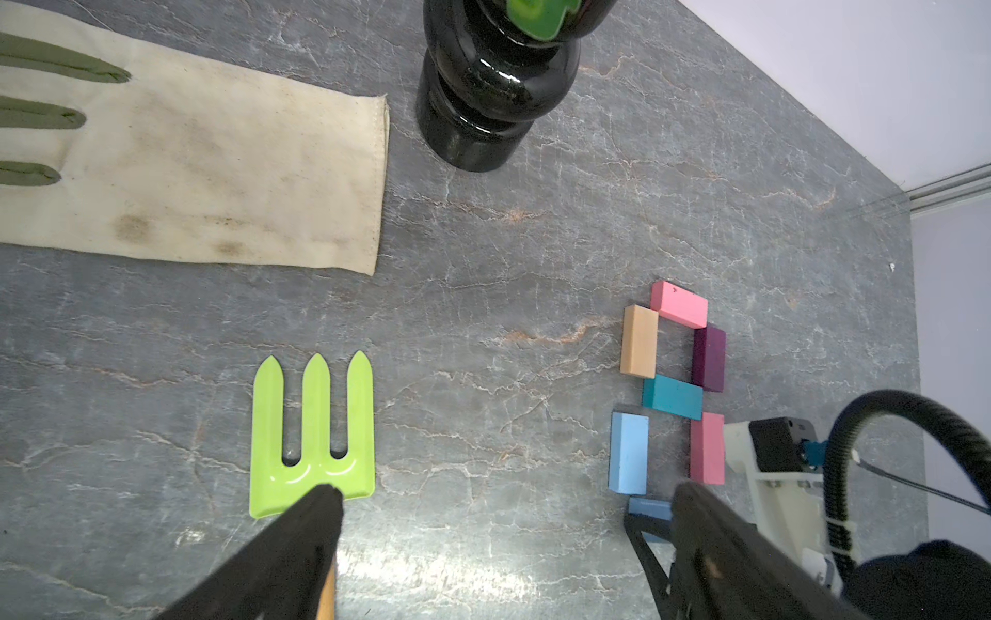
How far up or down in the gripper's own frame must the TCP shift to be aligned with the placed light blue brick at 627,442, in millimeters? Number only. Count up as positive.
-143

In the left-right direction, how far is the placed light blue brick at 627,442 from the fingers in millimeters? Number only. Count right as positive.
+110

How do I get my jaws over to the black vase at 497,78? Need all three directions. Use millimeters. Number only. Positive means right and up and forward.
(-1, +107, +180)

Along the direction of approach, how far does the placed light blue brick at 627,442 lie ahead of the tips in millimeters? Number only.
152

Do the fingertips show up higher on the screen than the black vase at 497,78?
no

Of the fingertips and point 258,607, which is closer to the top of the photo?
the fingertips

